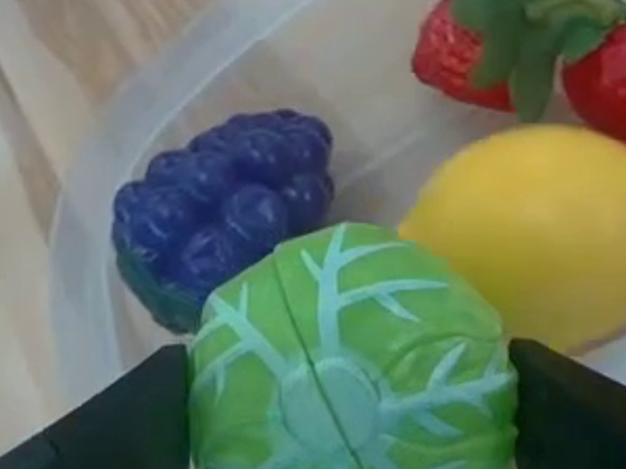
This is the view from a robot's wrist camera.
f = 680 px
### how far between the spot at (213, 428) and the spot at (122, 240)
Give it in cm. Digits only.
7.1

### Checking: how far is the spot at (122, 240) from my camera right now? Give it in cm. Digits only.
15.3

### In this image, is the spot at (543, 1) over 30 cm away from the camera? Yes or no?
no

### The spot at (182, 13) is less than 30 cm from camera, true? Yes or no?
yes

### how far away is the spot at (604, 111) from the camera in this shot
Give it in cm. Digits only.
13.9

### From this vantage point, how far off is the spot at (545, 409)? Give it in cm. Digits only.
9.1

